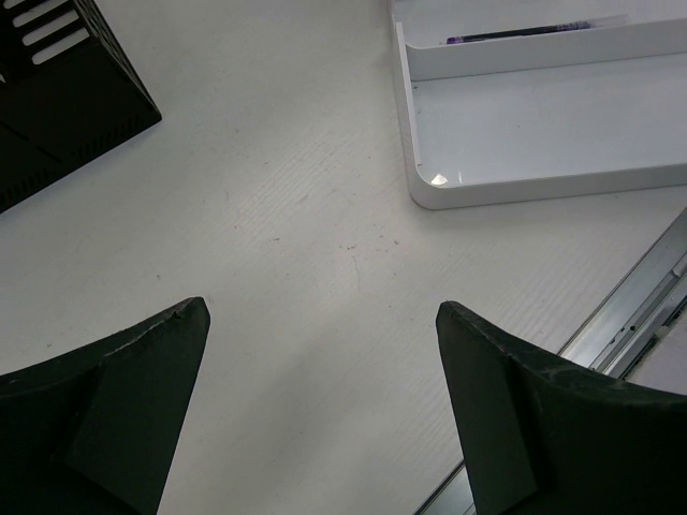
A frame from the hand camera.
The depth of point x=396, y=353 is 0.296 metres.
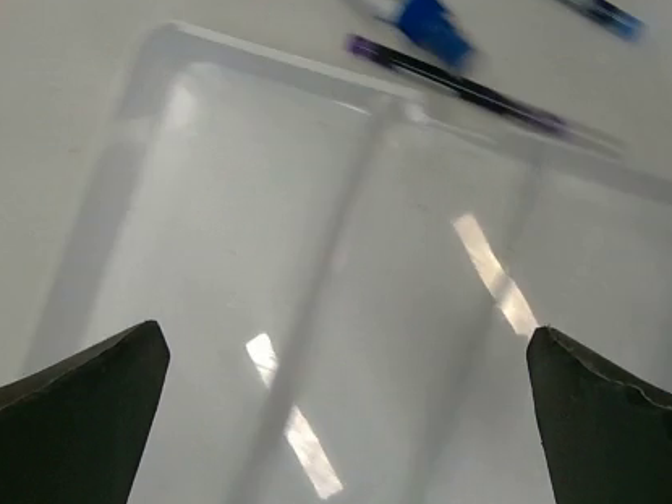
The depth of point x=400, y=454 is 0.291 metres.
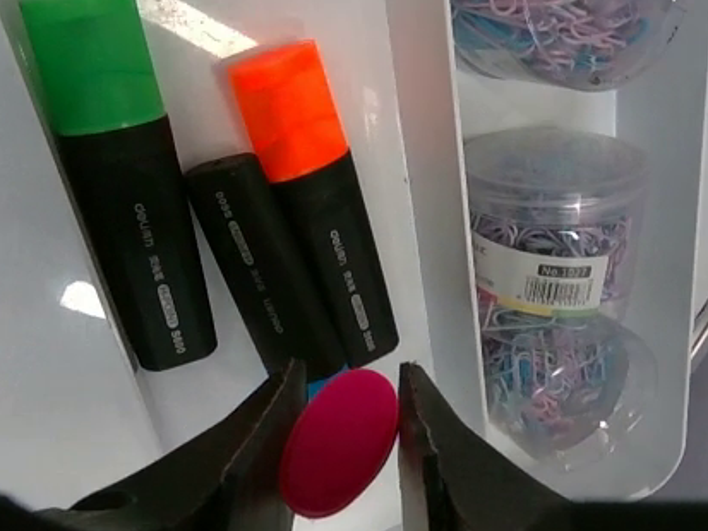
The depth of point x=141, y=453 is 0.222 metres.
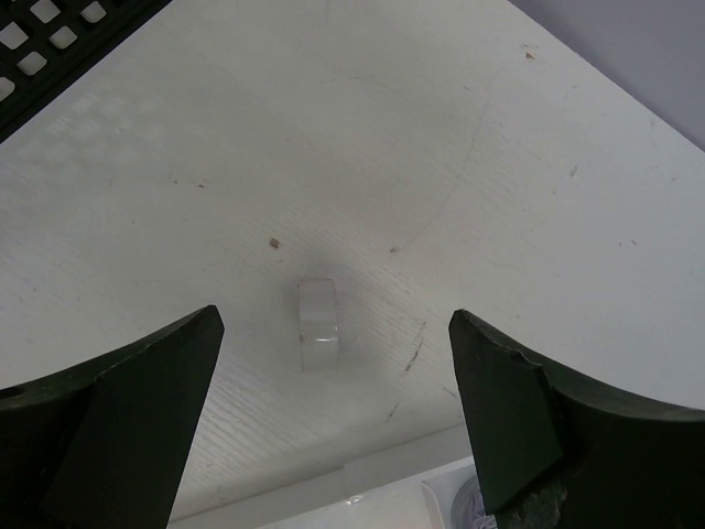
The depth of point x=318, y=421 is 0.264 metres.
